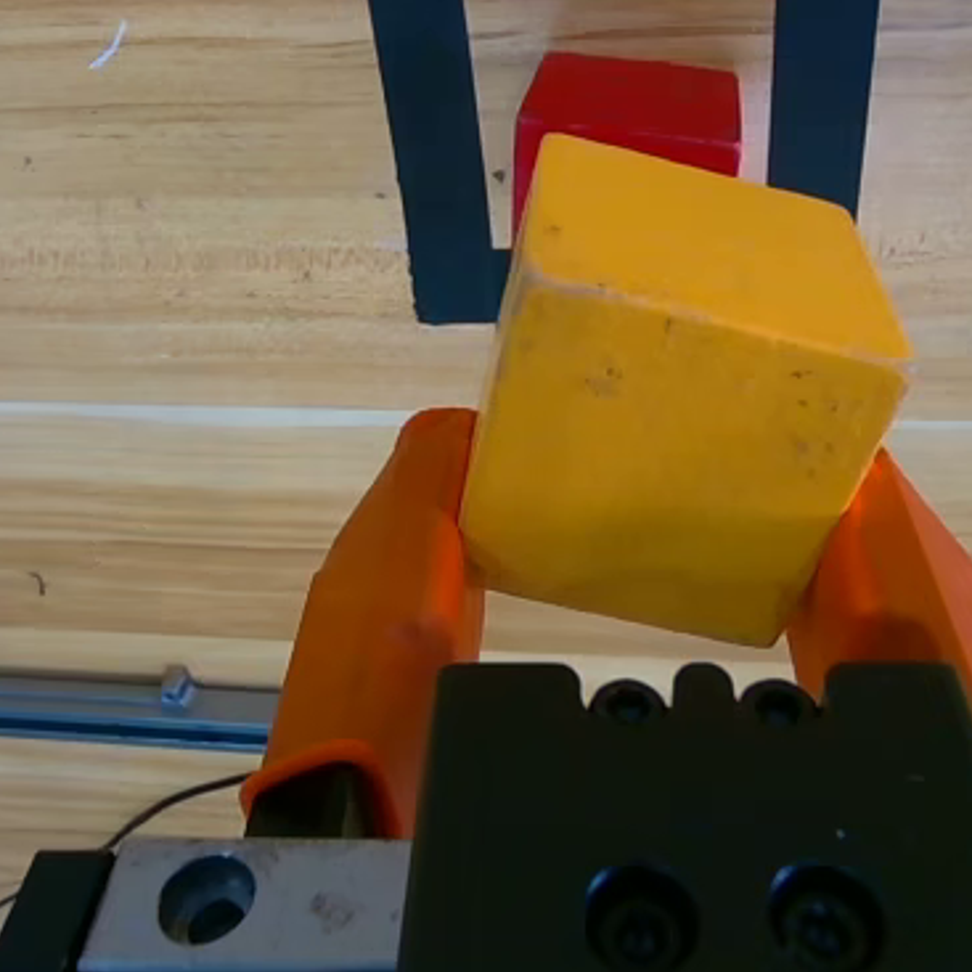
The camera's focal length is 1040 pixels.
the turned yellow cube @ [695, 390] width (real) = 4.1 cm
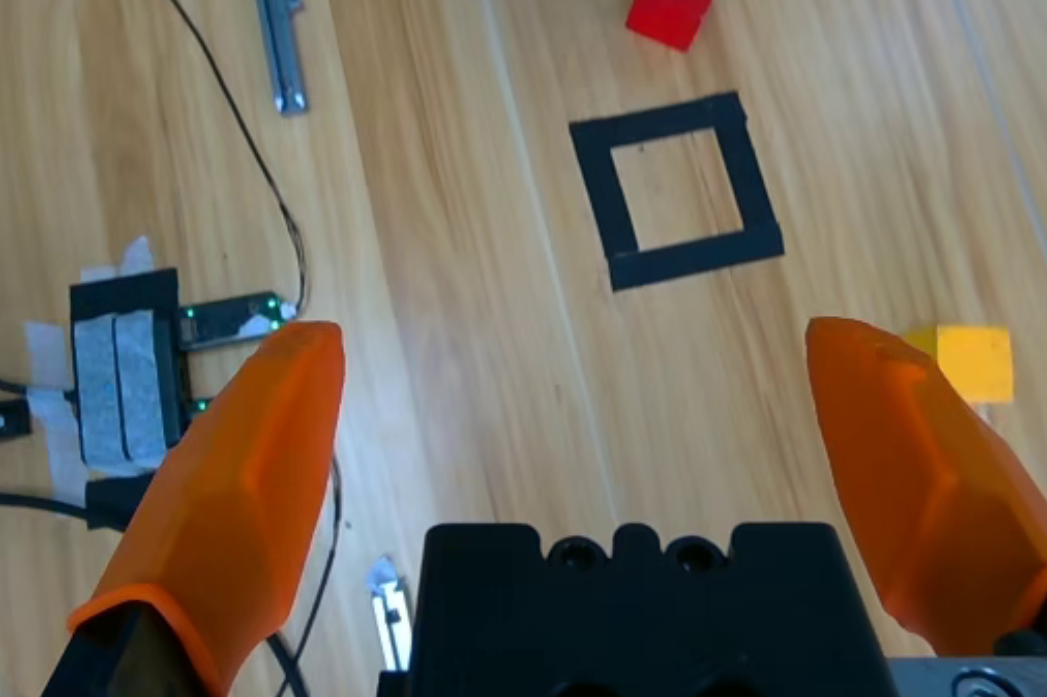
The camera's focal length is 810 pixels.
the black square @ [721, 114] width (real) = 10.0 cm
